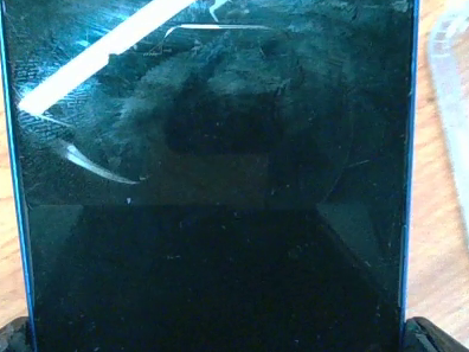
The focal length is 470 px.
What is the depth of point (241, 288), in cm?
8.5
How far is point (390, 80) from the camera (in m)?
0.08
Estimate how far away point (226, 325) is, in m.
0.09
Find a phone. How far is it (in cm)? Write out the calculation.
Pixel: (207, 51)
Opposite edges: (14, 178), (409, 178)
Span in the image = 409 - 14 = 395 px
Real span ≈ 7.0 cm
Distance from the camera = focal length * real span / span in the image = 470 * 7.0 / 395 = 8.3 cm
